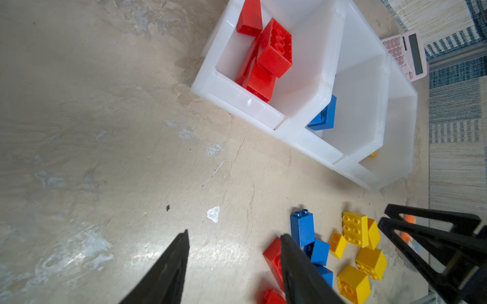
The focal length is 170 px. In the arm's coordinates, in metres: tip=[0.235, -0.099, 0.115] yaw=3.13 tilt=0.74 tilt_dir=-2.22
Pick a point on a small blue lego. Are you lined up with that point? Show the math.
Small blue lego: pixel (301, 219)
Spot straight below the gripper: (186, 207)
Error right in the image ≈ 0.160 m
Error up in the image ≈ -0.029 m
Image right, in the arm's axes = (cos(yaw), sin(yaw)) = (cos(3.13), sin(3.13)) = (-1.000, 0.012)
Image up, in the arm's axes = (-sin(yaw), cos(yaw)) = (-0.012, -1.000)
Move = error right · image right + error up · image up = 0.160 · (-1.000, 0.012) + (-0.029) · (-0.012, -1.000) = (-0.160, 0.031) m
Target = tip + move = (0.235, -0.099) + (-0.160, 0.031) = (0.075, -0.068) m
Distance to move = √((-0.160)² + 0.031²) = 0.163 m
Lined up (within 0.02 m)? 0.163 ≥ 0.02, so no
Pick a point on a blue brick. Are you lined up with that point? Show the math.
Blue brick: pixel (323, 121)
Spot straight below the gripper: (186, 207)
Error right in the image ≈ 0.189 m
Error up in the image ≈ 0.102 m
Image right, in the arm's axes = (cos(yaw), sin(yaw)) = (cos(3.13), sin(3.13)) = (-1.000, 0.012)
Image up, in the arm's axes = (-sin(yaw), cos(yaw)) = (-0.012, -1.000)
Move = error right · image right + error up · image up = 0.189 · (-1.000, 0.012) + 0.102 · (-0.012, -1.000) = (-0.190, -0.100) m
Target = tip + move = (0.235, -0.099) + (-0.190, -0.100) = (0.045, -0.199) m
Distance to move = √((-0.190)² + (-0.100)²) = 0.215 m
Lined up (within 0.02 m)? 0.215 ≥ 0.02, so no
